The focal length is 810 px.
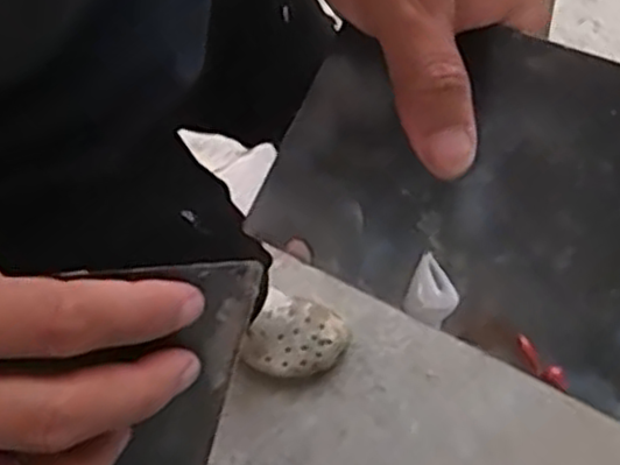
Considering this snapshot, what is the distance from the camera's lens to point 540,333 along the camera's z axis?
0.24m

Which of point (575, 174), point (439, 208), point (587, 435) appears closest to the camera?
point (575, 174)

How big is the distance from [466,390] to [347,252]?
0.88 metres

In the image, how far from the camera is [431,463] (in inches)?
43.04

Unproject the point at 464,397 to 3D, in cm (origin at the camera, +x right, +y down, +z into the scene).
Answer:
(21.3, 22.6, 110.4)

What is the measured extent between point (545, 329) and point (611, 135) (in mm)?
60

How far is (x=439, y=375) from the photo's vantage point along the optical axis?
1.11 metres

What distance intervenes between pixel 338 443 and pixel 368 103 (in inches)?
35.92

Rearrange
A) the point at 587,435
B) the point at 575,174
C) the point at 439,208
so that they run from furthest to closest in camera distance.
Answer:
the point at 587,435 > the point at 439,208 > the point at 575,174

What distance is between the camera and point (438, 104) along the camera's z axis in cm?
23.0

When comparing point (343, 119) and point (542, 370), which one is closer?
point (542, 370)

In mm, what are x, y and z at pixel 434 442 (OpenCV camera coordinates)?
(170, 284, 1099)

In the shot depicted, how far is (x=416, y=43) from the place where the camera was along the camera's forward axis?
0.22 m

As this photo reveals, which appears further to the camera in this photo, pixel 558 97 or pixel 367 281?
pixel 367 281

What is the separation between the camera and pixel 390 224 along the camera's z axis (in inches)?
10.30

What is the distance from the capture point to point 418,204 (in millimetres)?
256

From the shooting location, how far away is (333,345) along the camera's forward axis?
1102mm

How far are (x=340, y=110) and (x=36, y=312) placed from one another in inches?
4.42

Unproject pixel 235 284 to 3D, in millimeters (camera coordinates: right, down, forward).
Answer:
(-23, 17, 264)

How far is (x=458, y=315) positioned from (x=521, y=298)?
0.02 metres

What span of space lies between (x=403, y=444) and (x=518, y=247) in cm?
91.3

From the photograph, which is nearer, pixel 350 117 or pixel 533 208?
pixel 533 208

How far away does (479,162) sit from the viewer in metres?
0.24
